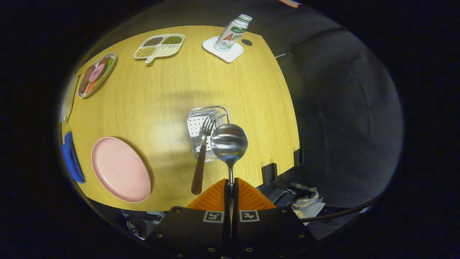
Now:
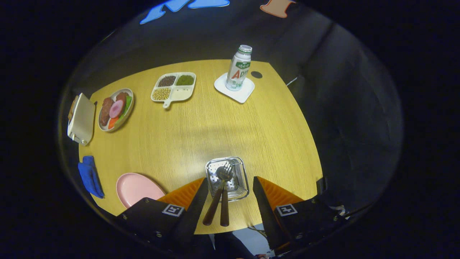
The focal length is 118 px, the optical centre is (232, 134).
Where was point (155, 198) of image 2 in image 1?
[130, 163]
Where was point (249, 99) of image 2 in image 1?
[236, 60]
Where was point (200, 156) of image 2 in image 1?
[180, 109]
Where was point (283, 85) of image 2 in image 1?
[271, 56]
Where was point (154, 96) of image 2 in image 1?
[137, 54]
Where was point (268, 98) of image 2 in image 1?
[255, 63]
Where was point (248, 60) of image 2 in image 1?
[245, 27]
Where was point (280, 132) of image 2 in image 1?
[263, 96]
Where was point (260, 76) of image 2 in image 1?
[250, 44]
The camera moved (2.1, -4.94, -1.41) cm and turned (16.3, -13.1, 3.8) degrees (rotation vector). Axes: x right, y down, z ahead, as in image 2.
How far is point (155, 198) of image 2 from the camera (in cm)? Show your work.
Match in image 1: (130, 163)
Lens distortion: too large to triangulate
Depth by eye ≈ 22.9 cm
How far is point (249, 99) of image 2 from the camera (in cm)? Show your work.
Match in image 1: (236, 60)
Lens distortion: too large to triangulate
Depth by eye ≈ 44.4 cm
